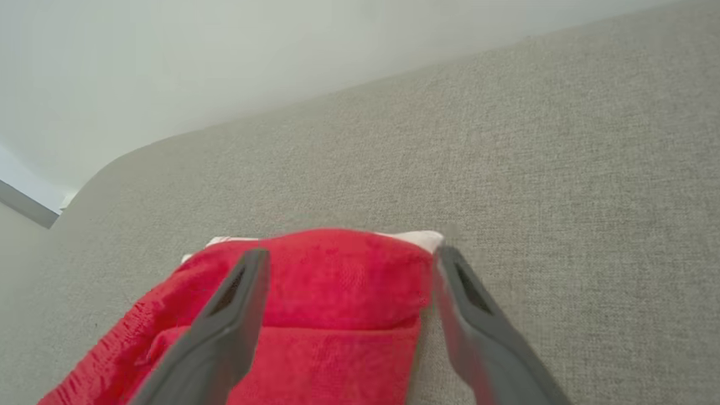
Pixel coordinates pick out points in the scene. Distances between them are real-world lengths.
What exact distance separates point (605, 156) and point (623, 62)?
70 millimetres

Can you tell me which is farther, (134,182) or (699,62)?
(134,182)

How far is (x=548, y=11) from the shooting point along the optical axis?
0.37 meters

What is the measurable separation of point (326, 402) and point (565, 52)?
225 mm

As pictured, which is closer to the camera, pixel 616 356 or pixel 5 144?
pixel 616 356

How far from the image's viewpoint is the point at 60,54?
57.3 centimetres

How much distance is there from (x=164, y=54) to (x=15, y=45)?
25.6 cm

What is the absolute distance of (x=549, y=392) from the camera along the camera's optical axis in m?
0.06

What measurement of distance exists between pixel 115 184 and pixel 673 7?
1.490ft

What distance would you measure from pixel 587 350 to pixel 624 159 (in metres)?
0.09

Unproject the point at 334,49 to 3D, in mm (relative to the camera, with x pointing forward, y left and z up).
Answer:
(456, 28, 167)

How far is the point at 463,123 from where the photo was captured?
0.23 m

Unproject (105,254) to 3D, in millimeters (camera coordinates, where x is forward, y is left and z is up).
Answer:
(318, 198, -41)

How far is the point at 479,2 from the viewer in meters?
0.38

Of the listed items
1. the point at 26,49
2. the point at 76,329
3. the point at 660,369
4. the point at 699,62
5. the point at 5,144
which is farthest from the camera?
the point at 5,144

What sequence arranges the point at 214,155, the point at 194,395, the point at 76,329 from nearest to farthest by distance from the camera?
the point at 194,395 → the point at 76,329 → the point at 214,155

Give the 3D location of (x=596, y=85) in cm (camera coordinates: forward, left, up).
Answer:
(20.6, -11.9, 5.9)

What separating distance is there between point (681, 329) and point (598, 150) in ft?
0.27

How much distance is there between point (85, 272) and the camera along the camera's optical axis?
1.032 feet

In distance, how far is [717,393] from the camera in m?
0.11

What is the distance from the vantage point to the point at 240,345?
80 millimetres

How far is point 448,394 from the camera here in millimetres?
142
